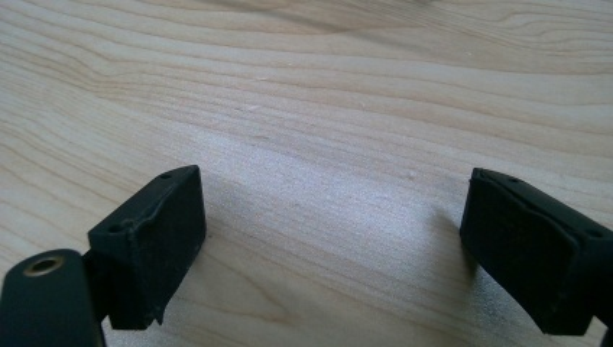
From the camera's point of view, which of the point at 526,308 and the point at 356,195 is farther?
the point at 356,195

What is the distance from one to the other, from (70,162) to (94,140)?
11mm

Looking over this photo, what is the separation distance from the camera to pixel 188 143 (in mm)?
115

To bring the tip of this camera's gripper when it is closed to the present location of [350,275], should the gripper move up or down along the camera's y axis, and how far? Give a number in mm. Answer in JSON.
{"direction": "down", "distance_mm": 24}

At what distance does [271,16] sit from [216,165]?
0.080m

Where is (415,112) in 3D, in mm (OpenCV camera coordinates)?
(42, -24, 122)

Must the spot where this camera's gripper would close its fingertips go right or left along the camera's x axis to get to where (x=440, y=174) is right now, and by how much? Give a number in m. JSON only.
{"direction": "right", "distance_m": 0.038}

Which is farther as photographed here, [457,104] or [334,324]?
[457,104]

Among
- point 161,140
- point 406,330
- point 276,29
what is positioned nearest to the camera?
point 406,330

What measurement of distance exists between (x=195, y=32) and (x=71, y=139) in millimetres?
68

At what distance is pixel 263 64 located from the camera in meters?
0.133

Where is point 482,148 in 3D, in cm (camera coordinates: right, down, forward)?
(6.4, -0.9, 11.4)

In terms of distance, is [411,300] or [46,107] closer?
[411,300]

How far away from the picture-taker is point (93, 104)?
0.123 meters

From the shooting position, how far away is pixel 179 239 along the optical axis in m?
0.076

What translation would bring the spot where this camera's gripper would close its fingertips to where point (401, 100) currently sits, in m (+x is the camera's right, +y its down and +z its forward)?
(0.029, -0.035, 0.012)

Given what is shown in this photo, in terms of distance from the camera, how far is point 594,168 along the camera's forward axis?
11.1cm

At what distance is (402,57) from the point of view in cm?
13.5

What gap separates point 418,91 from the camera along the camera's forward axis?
0.126 m

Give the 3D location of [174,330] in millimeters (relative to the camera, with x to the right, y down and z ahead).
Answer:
(-37, 44, 88)

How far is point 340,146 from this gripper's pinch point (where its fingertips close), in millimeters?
17

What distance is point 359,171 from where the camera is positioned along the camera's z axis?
11.0cm

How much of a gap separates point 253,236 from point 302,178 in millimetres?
26

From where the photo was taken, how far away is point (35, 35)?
141 millimetres

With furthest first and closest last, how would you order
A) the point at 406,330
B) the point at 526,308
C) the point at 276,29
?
the point at 276,29, the point at 406,330, the point at 526,308

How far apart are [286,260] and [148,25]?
12.6 centimetres

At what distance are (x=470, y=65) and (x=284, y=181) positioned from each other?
0.310ft
